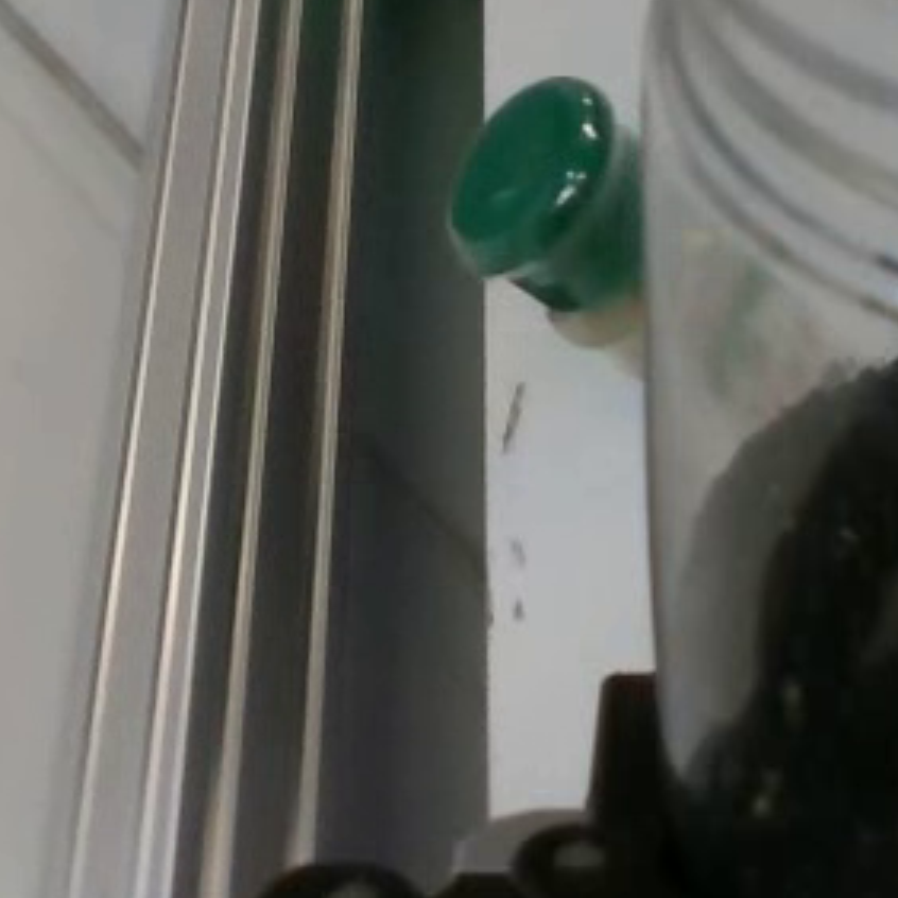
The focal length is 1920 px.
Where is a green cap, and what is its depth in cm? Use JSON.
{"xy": [549, 208], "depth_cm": 32.2}
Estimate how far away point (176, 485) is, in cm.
58.3
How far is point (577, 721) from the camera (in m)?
0.414
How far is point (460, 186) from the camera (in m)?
0.340
